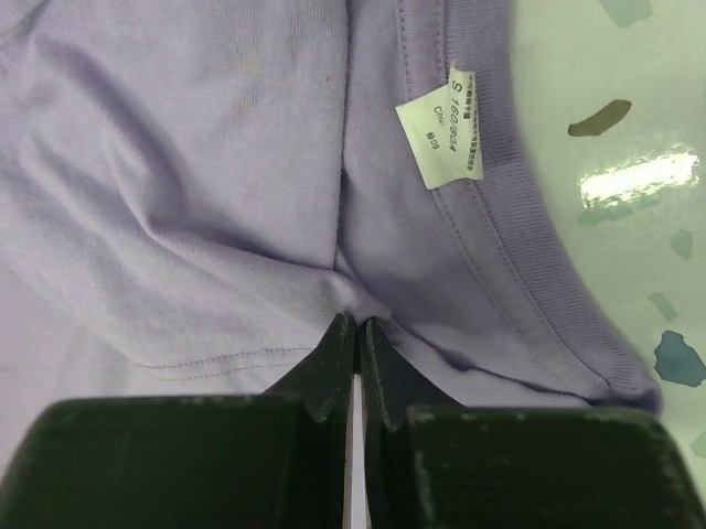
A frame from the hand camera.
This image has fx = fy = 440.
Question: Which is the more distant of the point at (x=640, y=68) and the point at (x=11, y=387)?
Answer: the point at (x=11, y=387)

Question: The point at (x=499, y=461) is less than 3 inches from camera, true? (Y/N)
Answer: Y

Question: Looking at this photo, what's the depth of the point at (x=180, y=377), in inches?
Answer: 7.2 inches

